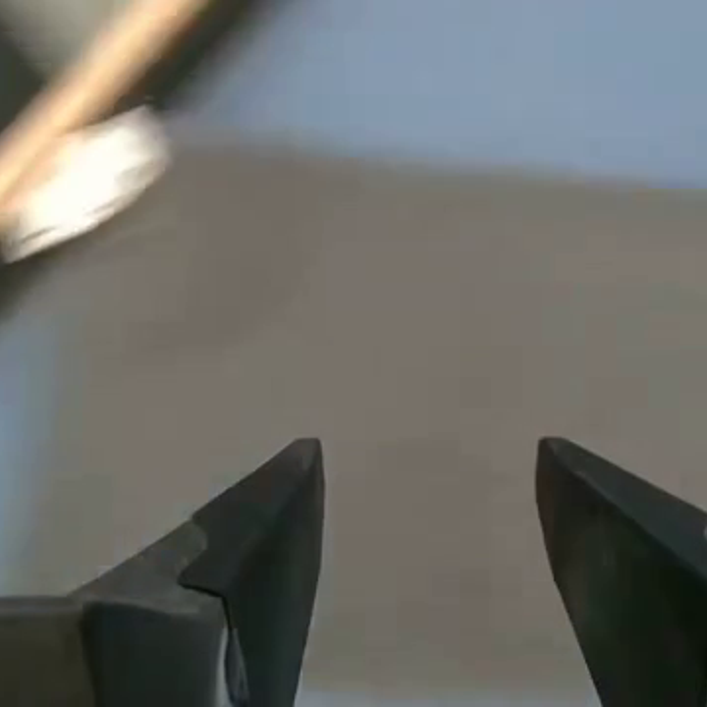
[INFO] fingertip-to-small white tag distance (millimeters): 229
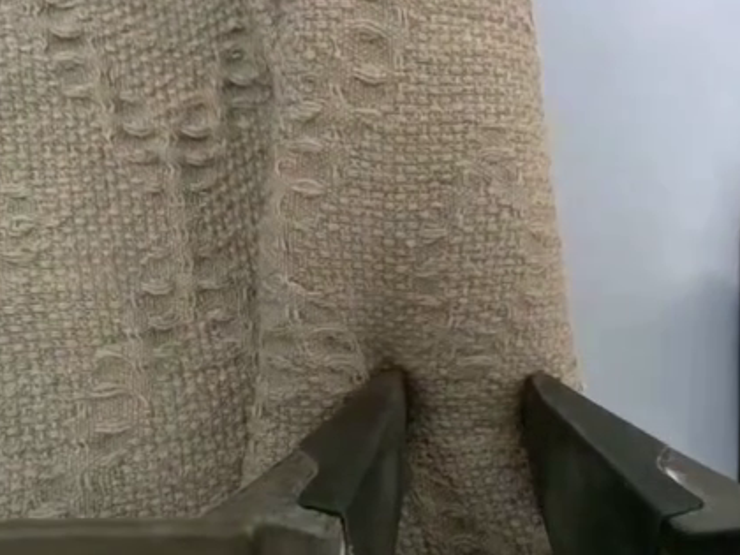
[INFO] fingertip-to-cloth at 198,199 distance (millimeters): 68
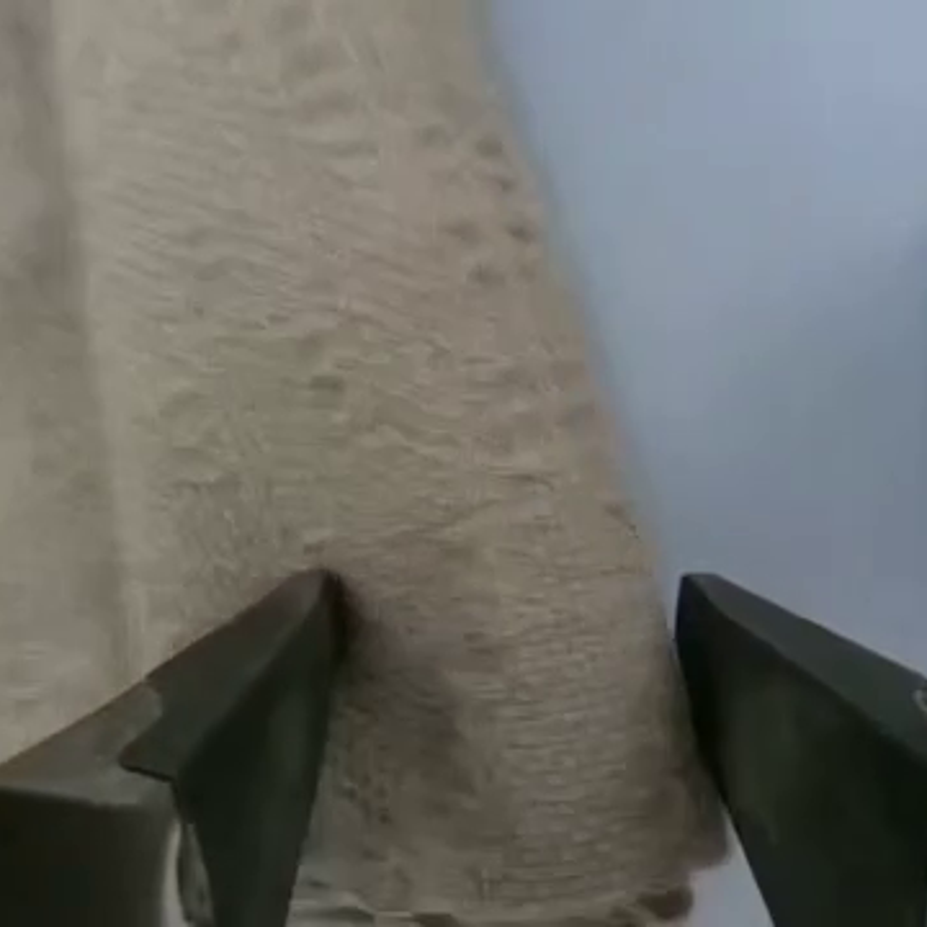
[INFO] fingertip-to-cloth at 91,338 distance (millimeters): 73
